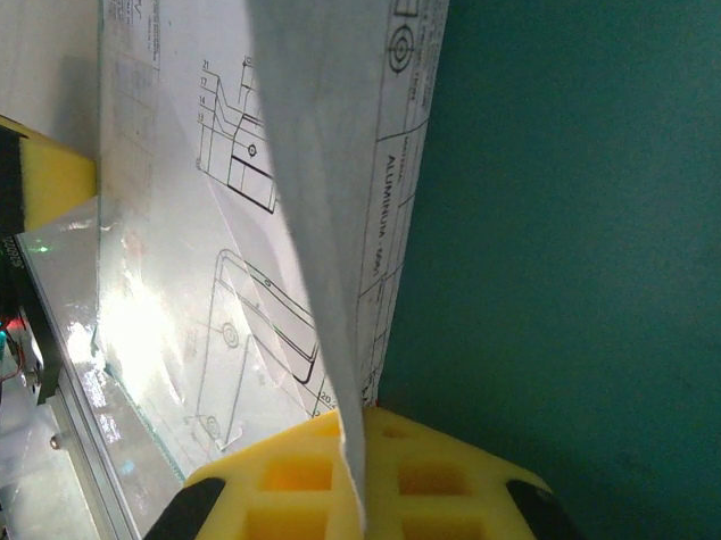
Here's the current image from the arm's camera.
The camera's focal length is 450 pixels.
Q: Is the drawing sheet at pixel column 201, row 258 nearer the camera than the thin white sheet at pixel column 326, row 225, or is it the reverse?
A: the thin white sheet
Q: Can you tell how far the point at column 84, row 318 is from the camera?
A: 24.1 centimeters
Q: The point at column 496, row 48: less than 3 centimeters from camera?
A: no
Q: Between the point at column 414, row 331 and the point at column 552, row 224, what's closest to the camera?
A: the point at column 552, row 224
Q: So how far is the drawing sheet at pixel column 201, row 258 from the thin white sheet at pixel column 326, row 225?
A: 9.0 centimeters
